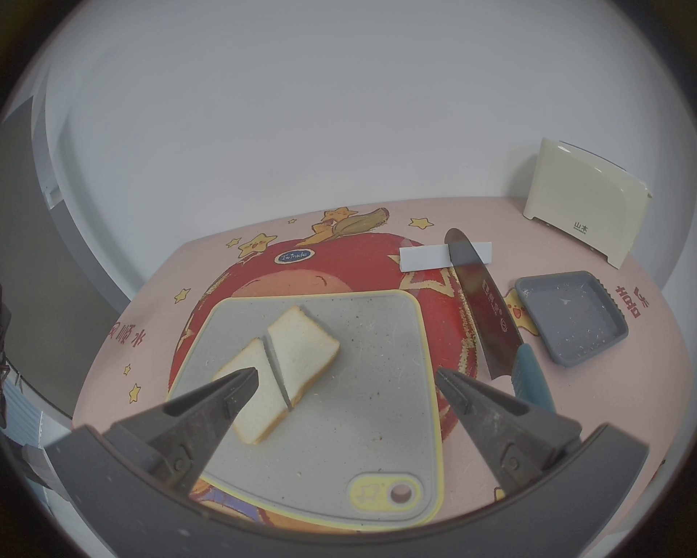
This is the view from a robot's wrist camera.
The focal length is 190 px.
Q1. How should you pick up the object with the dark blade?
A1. Grip it firmly by its teal handle and keep the blade pointed away from people.

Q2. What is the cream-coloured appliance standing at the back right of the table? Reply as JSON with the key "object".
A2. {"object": "toaster"}

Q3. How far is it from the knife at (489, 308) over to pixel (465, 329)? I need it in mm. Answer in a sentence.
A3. The knife at (489, 308) and pixel (465, 329) sit about 43 mm from each other.

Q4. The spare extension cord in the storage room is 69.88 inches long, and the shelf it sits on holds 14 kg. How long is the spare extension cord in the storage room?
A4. The spare extension cord is 69.88 inches long.

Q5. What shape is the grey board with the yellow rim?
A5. It is roughly rectangular with rounded corners.

